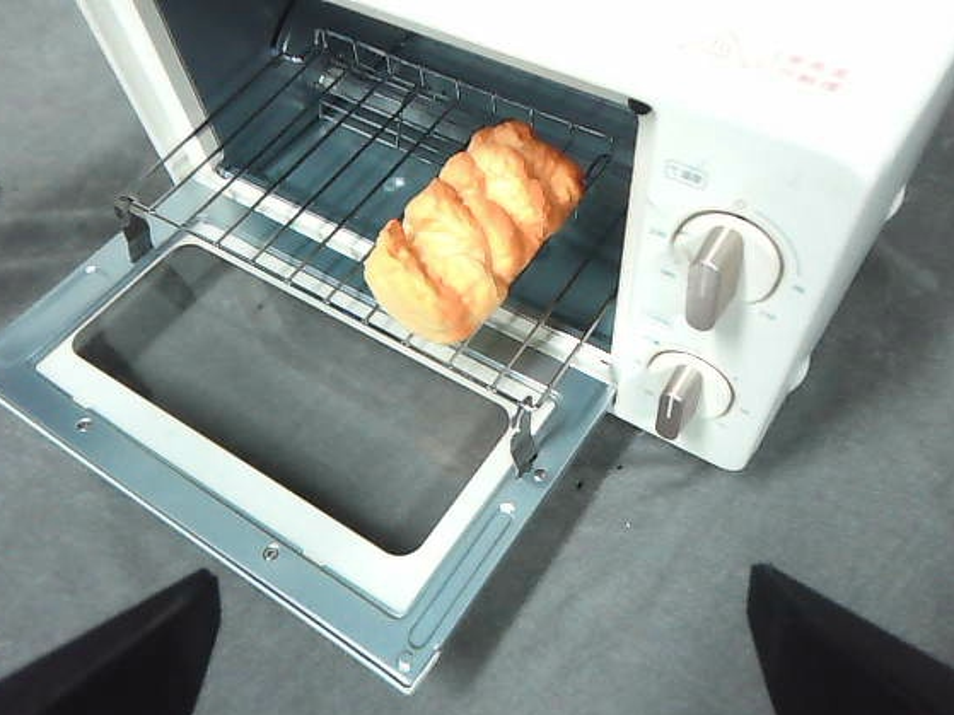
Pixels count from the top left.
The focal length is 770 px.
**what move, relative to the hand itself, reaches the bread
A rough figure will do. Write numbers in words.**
left by two centimetres; up by one centimetre; forward by twenty-one centimetres

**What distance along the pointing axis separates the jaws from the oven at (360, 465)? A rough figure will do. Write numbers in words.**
twenty-six centimetres

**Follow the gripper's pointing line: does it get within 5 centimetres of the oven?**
no

